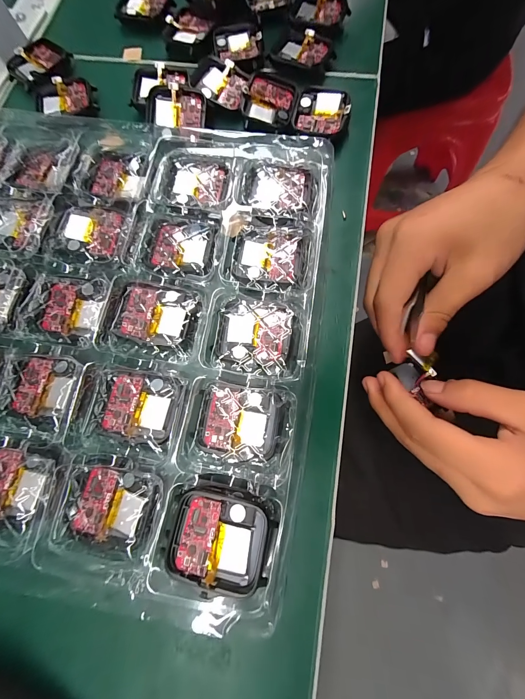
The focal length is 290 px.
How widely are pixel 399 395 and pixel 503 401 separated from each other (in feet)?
0.19

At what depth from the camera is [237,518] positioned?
0.429 ft

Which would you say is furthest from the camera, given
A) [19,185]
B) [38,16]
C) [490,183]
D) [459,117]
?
[459,117]

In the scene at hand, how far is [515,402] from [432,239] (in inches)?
4.25

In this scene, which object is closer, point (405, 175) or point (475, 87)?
point (475, 87)

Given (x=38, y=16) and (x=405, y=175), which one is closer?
(x=38, y=16)

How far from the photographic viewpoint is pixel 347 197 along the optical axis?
0.20 m

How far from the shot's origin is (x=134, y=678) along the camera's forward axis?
13.6 centimetres

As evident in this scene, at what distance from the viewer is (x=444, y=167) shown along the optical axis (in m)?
0.97

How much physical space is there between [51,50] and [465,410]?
16.37 inches

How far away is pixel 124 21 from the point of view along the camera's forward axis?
24.7cm

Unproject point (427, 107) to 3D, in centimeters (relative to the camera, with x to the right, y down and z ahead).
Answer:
(33.3, -49.0, 58.6)

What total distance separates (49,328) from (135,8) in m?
0.28

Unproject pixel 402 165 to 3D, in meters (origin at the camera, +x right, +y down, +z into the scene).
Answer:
(0.516, -0.678, 1.067)

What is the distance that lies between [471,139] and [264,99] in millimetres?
756

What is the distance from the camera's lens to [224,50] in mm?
228

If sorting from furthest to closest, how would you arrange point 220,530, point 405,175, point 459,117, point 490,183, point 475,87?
point 405,175
point 459,117
point 475,87
point 490,183
point 220,530

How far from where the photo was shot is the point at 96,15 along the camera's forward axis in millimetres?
281

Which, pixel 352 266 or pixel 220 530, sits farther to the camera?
pixel 352 266

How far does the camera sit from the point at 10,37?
0.23m

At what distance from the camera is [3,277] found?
171mm

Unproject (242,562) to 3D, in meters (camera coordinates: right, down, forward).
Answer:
(-0.009, 0.094, 0.128)

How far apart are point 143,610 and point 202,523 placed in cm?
4.2
